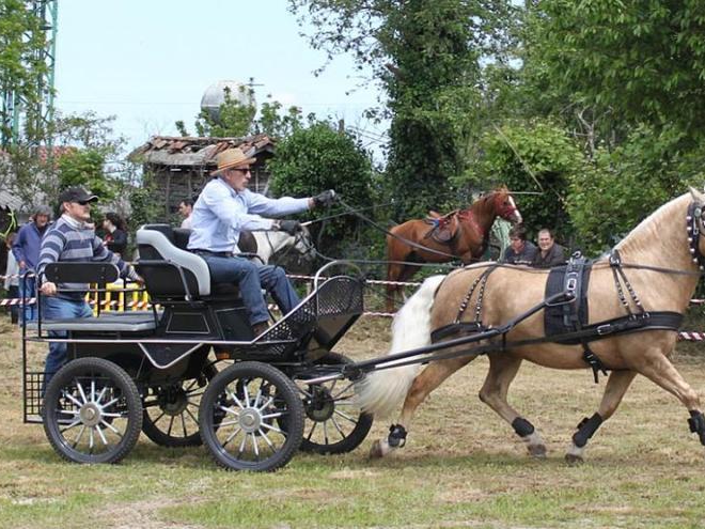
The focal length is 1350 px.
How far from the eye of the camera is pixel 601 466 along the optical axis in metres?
8.99

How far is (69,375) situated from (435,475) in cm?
258

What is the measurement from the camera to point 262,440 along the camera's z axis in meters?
9.84

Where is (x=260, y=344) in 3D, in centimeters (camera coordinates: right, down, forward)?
(-61, 53, 896)

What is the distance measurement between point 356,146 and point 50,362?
56.7 ft

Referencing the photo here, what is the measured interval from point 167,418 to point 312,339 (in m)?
2.23

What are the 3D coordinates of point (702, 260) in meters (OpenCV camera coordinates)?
(2.37, -0.03, 9.05)

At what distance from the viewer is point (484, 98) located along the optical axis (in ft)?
82.4

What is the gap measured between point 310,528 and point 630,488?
218 centimetres

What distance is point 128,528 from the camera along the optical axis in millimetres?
7045

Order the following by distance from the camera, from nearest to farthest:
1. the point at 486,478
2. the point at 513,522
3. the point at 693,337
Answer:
1. the point at 513,522
2. the point at 486,478
3. the point at 693,337

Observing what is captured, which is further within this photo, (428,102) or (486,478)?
(428,102)

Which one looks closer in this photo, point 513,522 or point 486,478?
point 513,522

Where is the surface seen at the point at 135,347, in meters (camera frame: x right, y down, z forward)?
(-1.49, 0.57, 9.30)

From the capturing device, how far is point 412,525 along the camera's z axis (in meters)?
7.08

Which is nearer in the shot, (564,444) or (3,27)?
(564,444)

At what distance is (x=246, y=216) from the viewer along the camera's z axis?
914 centimetres

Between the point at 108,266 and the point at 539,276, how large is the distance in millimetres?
2950

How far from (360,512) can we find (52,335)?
3365 mm

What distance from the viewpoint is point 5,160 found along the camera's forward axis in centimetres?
2700

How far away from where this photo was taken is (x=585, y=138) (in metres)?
34.1

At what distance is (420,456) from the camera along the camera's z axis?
9607 millimetres

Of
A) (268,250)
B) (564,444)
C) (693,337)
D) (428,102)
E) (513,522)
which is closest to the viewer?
(513,522)
